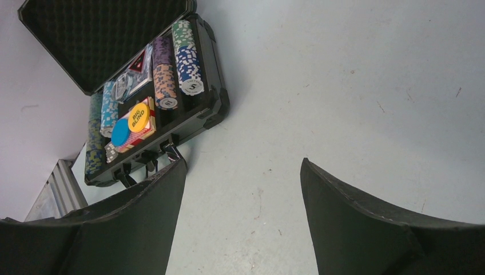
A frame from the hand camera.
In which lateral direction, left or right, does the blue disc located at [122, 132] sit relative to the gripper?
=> Left, that's it.
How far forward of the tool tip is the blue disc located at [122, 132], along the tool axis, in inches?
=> About 7.7 inches along the axis.
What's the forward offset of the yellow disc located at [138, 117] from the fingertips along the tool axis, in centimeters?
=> About 20.1 centimeters.
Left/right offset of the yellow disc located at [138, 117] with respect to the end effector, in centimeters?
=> Around 17.3 centimeters left.
